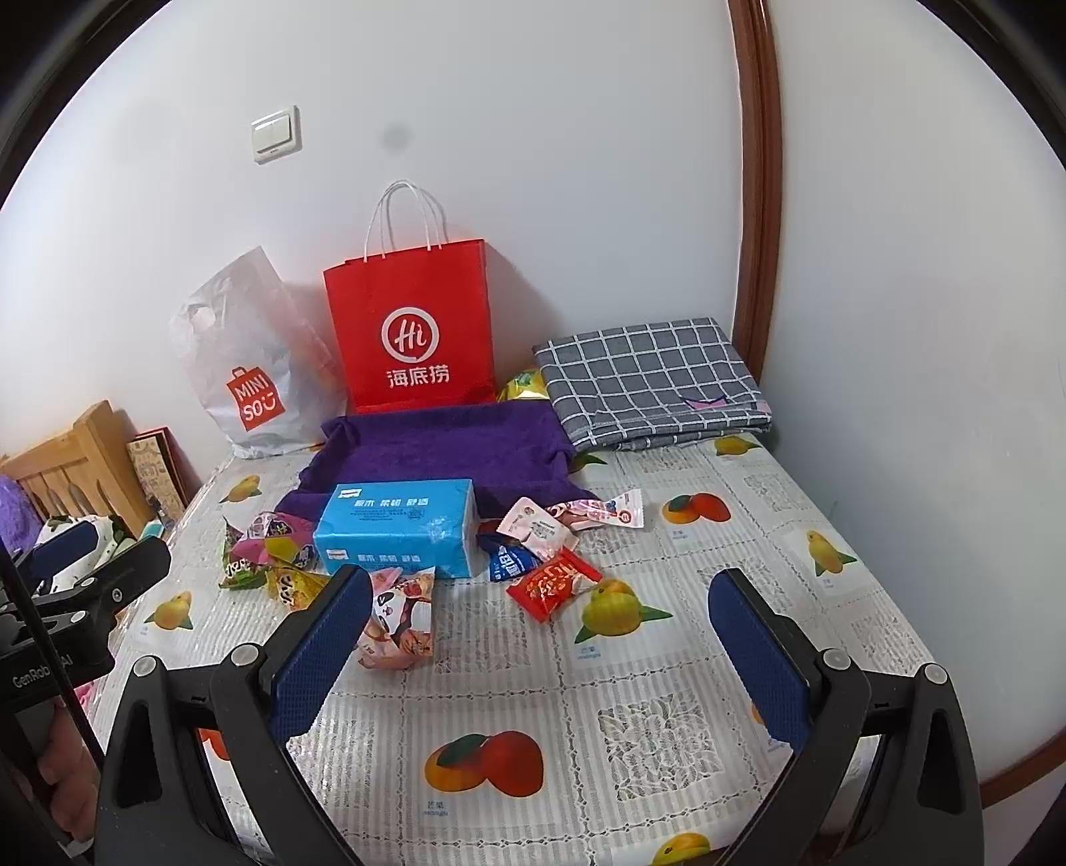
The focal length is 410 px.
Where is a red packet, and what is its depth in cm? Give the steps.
Position in the image: (552, 583)
Endpoints: (522, 608), (585, 561)
Apparent size = √((585 - 522)² + (608 - 561)²) = 79 px
Physical size ≈ 7.1 cm
Depth = focal length · physical size / apparent size = 410 · 7.1 / 79 = 36.8 cm
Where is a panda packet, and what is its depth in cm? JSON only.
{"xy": [399, 619], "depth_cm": 26.9}
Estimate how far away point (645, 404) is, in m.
0.59
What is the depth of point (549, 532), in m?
0.39
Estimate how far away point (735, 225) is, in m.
0.59
